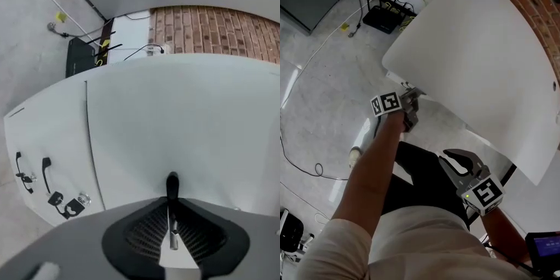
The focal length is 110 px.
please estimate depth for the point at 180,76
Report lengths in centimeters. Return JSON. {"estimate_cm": 10.3}
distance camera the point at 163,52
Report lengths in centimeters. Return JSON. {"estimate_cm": 62.6}
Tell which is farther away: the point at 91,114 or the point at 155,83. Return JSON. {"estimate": "point at 91,114"}
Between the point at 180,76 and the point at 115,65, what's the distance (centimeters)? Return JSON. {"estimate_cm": 7.9}
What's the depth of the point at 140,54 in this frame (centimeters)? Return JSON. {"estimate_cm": 66.4}
